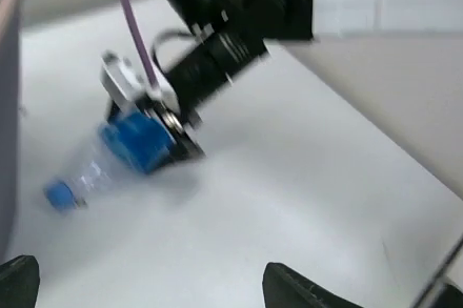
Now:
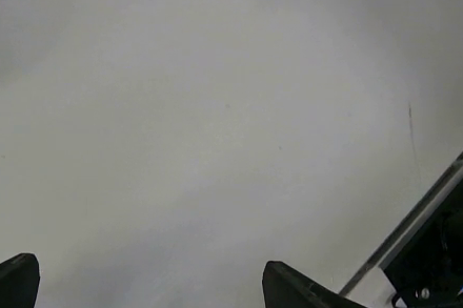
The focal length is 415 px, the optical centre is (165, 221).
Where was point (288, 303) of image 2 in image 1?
on the gripper
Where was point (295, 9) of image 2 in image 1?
[285, 184]
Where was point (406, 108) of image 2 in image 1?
[382, 243]
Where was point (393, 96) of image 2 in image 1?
[369, 234]
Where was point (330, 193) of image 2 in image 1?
out of view
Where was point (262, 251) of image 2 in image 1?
out of view
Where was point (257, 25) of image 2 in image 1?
[260, 198]
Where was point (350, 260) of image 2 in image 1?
out of view
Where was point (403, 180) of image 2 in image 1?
[388, 297]
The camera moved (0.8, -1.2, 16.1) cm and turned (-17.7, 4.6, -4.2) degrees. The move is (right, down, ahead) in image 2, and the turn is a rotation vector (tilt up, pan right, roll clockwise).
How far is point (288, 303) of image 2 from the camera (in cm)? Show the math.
In image 1: it moves with the camera, so can't triangulate
Depth by eye ≈ 12.0 cm
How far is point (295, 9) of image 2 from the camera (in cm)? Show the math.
In image 1: (285, 184)
Lens distortion: small
With the camera's turn undone = (285, 184) rotated by (17.7, -4.6, 4.2) degrees = (264, 58)
Parallax in y = 58 − 9 = 49 px
Pixels from centre = 58 − 221 = -163 px
Depth = (focal length × move down − pixels from centre × move ahead) / parallax = (415 × (-1.2) − (-163) × 16.1) / 49 = (-498 − (-2624.3)) / 49 = 2126.3 / 49 = 43.4 cm
